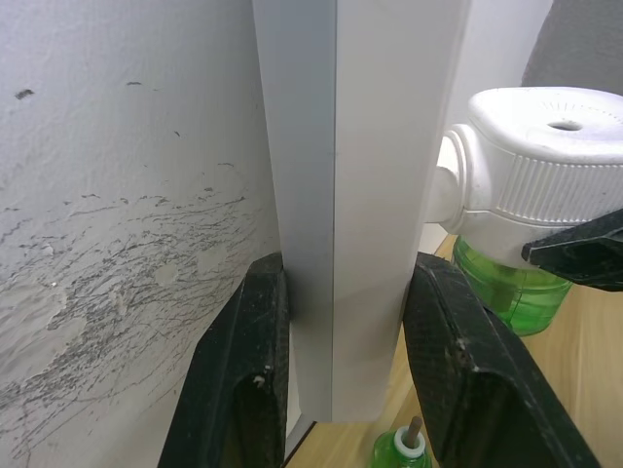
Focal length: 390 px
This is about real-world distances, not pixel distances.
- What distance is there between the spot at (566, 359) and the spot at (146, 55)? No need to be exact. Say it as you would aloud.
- Eighteen inches.
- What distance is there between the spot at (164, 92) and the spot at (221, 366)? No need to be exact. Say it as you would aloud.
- Three inches.
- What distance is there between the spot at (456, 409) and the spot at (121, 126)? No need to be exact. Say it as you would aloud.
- Four inches.
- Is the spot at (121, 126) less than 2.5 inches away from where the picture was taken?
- Nope.
